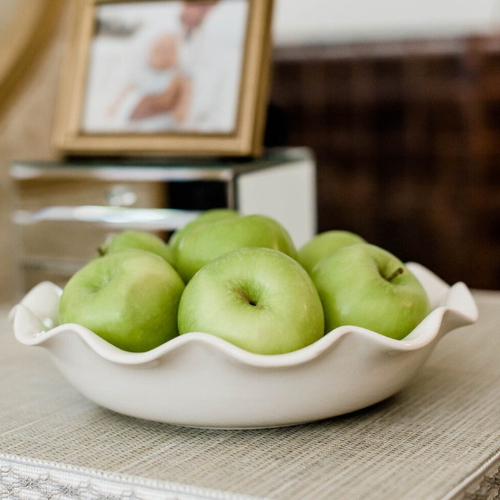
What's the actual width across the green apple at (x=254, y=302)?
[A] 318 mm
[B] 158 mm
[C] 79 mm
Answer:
[C]
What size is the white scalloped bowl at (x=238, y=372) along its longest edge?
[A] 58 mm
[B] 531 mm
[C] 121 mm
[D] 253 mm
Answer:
[D]
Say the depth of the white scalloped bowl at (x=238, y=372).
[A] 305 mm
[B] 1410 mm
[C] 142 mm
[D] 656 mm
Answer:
[D]
